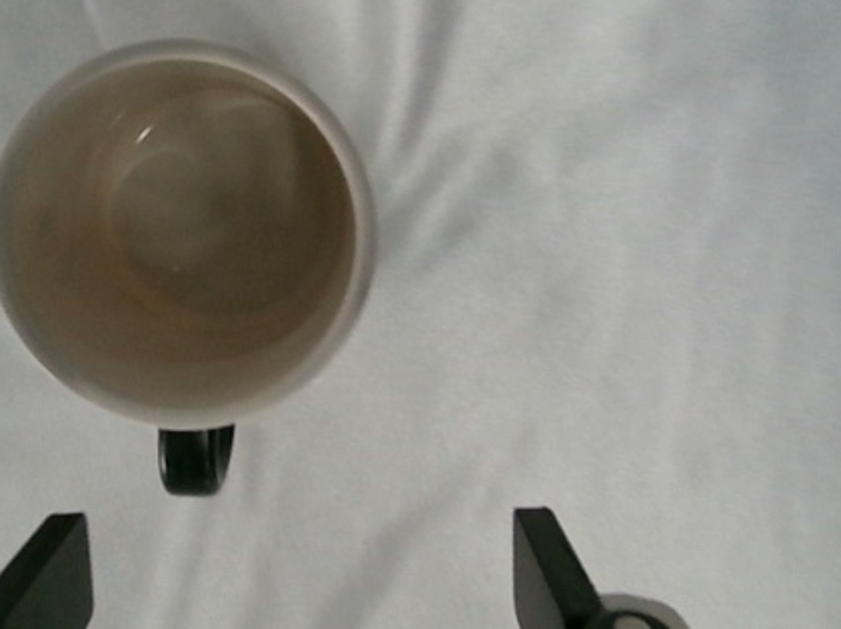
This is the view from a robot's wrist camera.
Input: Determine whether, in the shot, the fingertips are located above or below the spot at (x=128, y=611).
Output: above
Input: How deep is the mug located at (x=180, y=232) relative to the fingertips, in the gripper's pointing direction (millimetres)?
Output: 111 millimetres
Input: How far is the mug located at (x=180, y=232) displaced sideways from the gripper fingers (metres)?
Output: left by 0.048 metres
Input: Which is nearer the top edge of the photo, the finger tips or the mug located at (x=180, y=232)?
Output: the mug located at (x=180, y=232)
